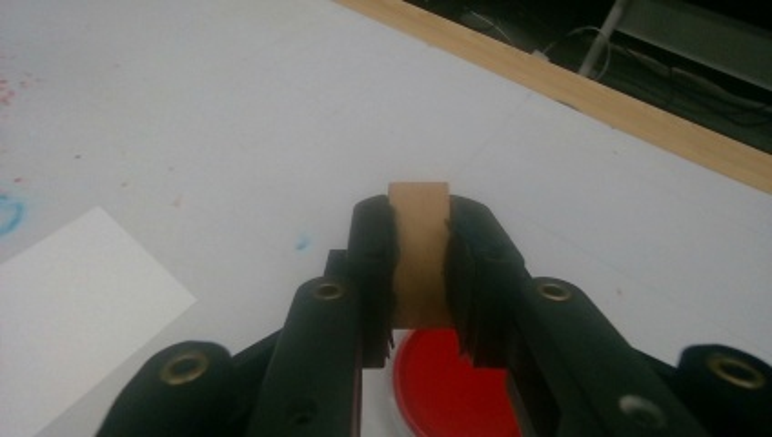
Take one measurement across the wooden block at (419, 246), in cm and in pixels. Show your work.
Physical span ~ 3.4 cm
Opposite edges: (419, 182), (421, 326)
Span in pixels = sqrt((421 - 419)**2 + (326 - 182)**2) = 144 px
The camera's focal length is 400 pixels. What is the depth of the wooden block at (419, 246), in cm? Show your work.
Depth = focal length * physical span / span in pixels = 400 * 3.4 / 144 = 9.4 cm
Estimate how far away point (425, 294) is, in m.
0.09
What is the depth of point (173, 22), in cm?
41.2
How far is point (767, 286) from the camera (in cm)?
26.4
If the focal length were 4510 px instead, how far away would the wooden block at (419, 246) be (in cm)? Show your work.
Depth = focal length * physical span / span in pixels = 4510 * 3.4 / 144 = 106.5 cm
